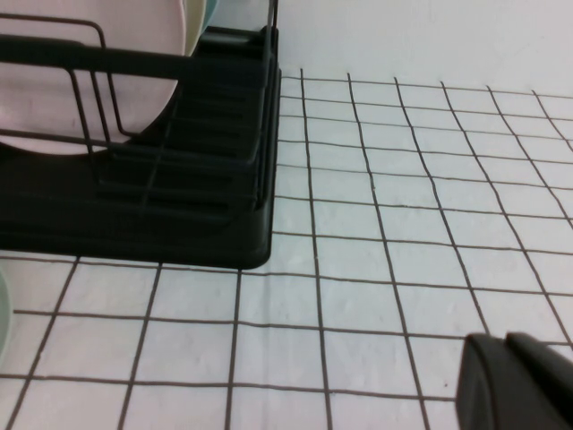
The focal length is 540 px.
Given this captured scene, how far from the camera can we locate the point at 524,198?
0.47 metres

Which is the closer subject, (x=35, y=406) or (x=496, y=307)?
(x=35, y=406)

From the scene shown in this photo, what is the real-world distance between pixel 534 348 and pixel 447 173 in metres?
0.40

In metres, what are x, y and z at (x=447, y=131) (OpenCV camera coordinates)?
(0.169, -0.090, 0.546)

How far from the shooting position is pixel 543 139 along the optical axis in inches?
21.87

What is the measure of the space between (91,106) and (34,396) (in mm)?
211

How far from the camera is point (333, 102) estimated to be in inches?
22.50

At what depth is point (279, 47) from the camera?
23.80 inches

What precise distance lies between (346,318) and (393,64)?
14.49 inches

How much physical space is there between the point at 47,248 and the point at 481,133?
16.45 inches

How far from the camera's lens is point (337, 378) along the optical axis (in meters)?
0.32

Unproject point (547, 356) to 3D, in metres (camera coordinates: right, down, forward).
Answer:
(0.049, 0.025, 0.100)

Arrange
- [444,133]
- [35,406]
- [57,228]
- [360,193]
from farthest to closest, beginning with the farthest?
1. [444,133]
2. [360,193]
3. [57,228]
4. [35,406]

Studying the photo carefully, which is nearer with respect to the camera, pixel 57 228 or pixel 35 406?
pixel 35 406

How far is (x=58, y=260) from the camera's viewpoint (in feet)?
1.19

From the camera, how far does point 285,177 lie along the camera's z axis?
0.46 m

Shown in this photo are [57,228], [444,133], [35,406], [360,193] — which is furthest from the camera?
[444,133]

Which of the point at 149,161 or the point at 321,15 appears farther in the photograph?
the point at 321,15

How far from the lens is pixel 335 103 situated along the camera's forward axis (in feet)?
1.87

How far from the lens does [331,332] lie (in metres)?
0.34

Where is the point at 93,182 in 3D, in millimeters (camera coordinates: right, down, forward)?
(-138, -29, 405)

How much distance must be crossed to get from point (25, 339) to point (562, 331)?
34.0 centimetres

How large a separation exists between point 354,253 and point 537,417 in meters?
0.32
